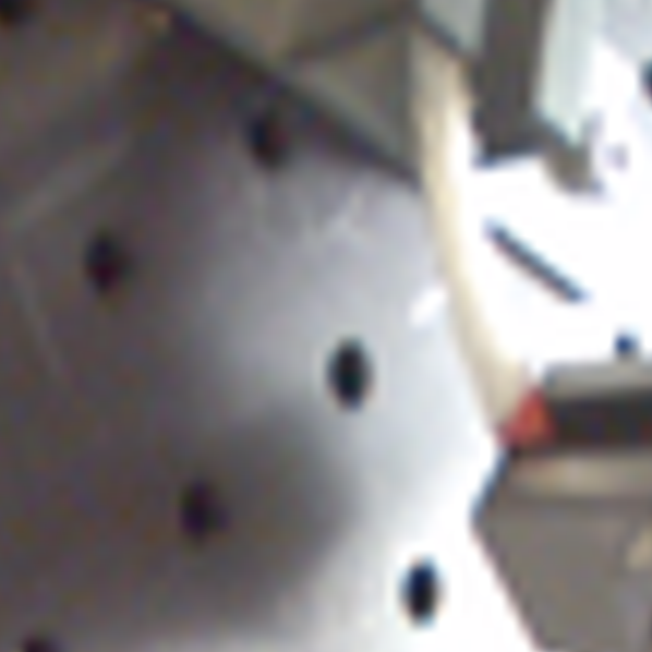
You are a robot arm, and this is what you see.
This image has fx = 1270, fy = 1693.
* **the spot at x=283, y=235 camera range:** 154 millimetres
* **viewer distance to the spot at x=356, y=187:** 161 millimetres
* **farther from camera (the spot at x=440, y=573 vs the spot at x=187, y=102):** the spot at x=440, y=573
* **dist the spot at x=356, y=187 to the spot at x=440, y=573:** 40 millimetres
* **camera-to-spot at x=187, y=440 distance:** 145 millimetres
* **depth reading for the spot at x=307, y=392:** 155 millimetres
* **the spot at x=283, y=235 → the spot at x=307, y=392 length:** 15 millimetres
